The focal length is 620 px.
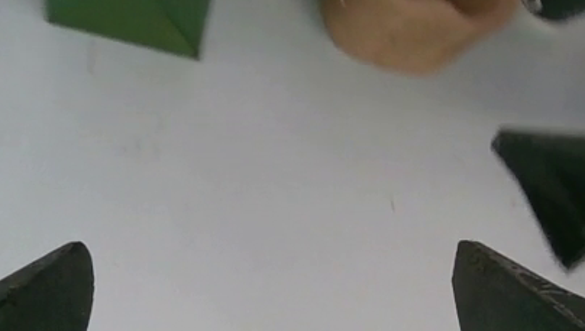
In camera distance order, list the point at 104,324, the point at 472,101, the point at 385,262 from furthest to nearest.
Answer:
the point at 472,101 > the point at 385,262 > the point at 104,324

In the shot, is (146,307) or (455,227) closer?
(146,307)

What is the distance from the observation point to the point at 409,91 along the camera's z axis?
493 millimetres

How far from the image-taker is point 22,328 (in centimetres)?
10.6

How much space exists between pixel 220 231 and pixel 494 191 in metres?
0.221

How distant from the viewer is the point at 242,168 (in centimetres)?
44.5

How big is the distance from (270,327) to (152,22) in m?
0.220

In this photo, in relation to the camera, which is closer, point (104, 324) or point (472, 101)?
point (104, 324)

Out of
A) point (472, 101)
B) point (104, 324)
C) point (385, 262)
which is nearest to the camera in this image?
point (104, 324)

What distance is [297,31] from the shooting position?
0.478 m

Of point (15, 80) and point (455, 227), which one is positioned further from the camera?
point (455, 227)

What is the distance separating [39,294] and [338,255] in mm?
349

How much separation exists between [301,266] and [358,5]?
183 millimetres

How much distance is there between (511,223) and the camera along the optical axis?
49.4 cm

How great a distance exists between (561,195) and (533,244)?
21.6 centimetres

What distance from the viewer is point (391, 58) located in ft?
1.390

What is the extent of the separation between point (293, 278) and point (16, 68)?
0.782ft

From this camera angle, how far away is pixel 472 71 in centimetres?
51.3

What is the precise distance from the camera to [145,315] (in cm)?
40.8

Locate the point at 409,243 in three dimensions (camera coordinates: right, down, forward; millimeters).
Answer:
(87, 59, 468)

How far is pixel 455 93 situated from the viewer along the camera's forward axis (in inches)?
19.85

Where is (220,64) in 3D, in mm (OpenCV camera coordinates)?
(-53, -74, 457)

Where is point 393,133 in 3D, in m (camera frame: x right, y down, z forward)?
(0.077, -0.024, 0.483)
